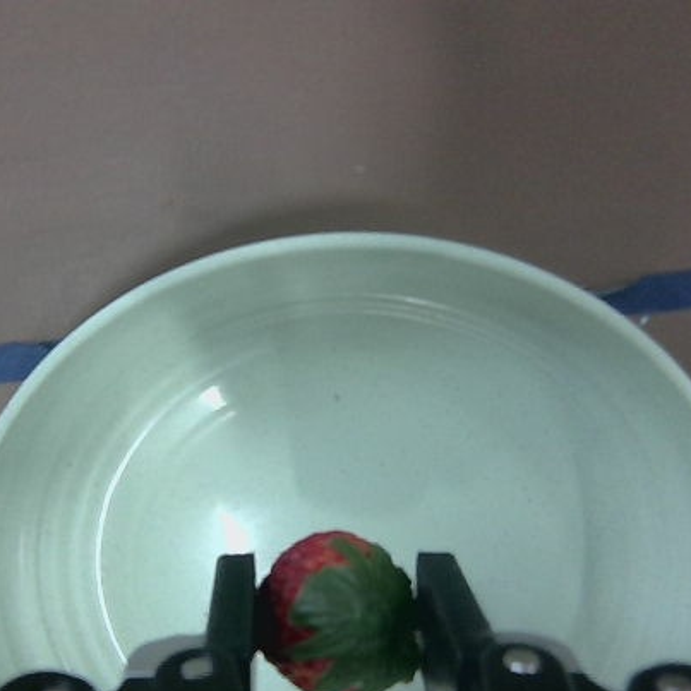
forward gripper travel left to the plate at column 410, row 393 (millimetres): 48
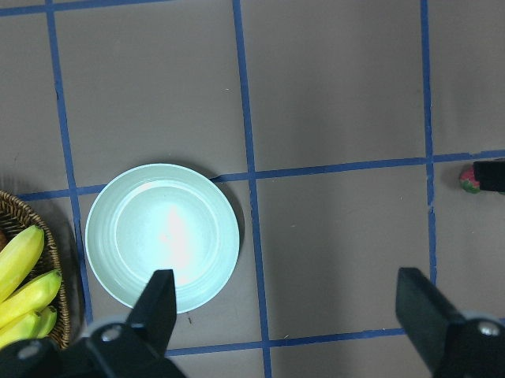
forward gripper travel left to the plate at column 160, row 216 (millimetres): 320
